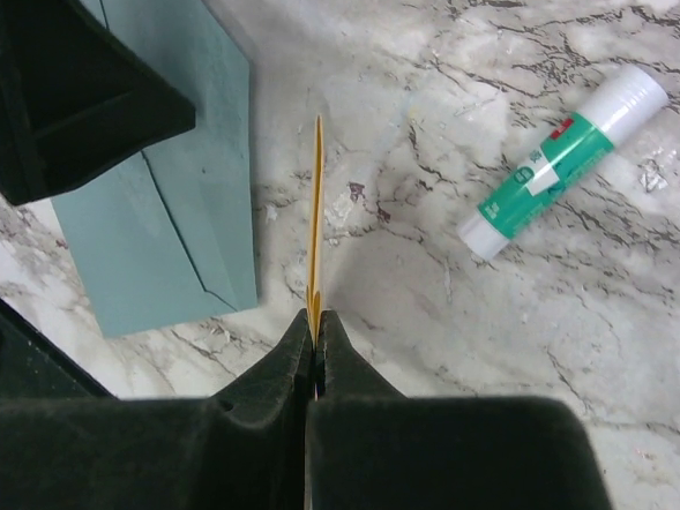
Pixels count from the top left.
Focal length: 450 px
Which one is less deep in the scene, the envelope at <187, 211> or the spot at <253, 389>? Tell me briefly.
Going with the spot at <253, 389>.

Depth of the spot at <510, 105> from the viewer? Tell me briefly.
About 17.8 cm from the camera.

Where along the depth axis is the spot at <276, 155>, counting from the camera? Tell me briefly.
Roughly 21.8 cm from the viewpoint.

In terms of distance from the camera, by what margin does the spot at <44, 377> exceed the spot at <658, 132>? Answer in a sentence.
Depth difference is 16.3 cm.

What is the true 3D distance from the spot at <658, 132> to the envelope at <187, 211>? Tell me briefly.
~21.5 cm

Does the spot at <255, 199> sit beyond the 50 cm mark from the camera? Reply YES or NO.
NO

